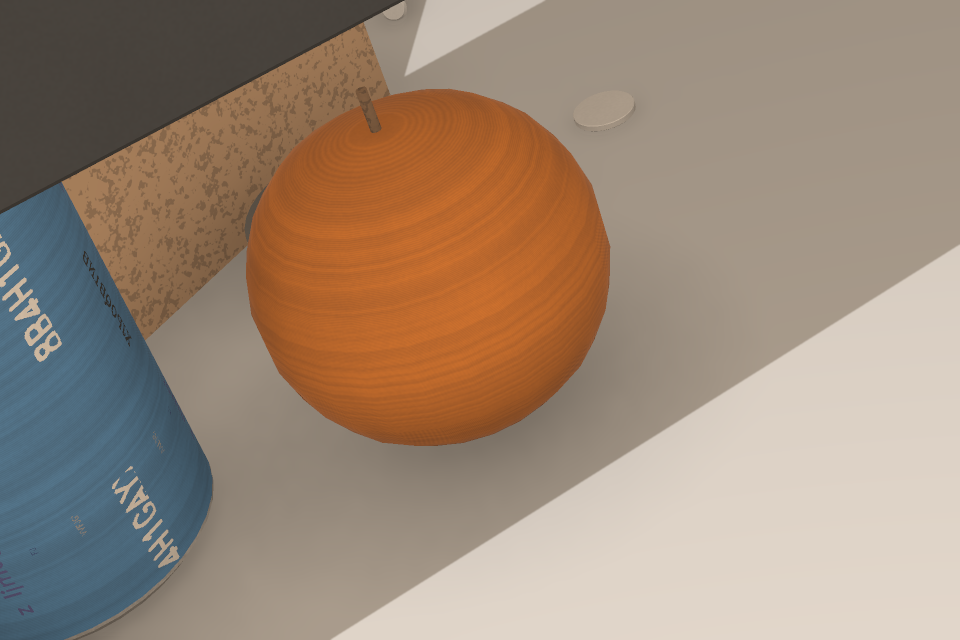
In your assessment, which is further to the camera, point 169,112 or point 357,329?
point 357,329

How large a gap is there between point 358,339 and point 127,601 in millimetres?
83

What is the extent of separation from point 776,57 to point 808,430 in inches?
6.24

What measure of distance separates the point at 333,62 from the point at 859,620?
25.4cm

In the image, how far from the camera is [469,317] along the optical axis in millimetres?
350

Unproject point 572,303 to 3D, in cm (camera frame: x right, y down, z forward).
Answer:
(2.0, -0.4, 36.3)

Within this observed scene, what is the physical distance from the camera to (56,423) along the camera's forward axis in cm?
35.1

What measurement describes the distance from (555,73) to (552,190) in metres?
0.165

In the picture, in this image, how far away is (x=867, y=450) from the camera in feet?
1.174

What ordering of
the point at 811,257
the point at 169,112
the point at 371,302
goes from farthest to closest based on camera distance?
the point at 811,257
the point at 371,302
the point at 169,112

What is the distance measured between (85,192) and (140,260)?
2.8 cm

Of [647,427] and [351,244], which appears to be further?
[647,427]

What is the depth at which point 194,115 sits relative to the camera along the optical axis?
0.468 m

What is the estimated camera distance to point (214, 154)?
0.476 metres

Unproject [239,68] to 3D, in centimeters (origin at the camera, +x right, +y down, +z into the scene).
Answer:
(-3.4, -3.6, 24.2)

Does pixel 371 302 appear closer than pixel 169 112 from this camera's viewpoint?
No

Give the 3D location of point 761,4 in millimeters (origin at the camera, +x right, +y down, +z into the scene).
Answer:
(86, -96, 516)

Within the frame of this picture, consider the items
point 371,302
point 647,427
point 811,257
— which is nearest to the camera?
point 371,302

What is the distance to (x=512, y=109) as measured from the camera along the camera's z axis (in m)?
0.379

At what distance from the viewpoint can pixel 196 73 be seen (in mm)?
239

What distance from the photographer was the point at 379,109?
37.4 cm

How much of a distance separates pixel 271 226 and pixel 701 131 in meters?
0.153

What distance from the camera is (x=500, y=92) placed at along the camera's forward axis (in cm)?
52.0
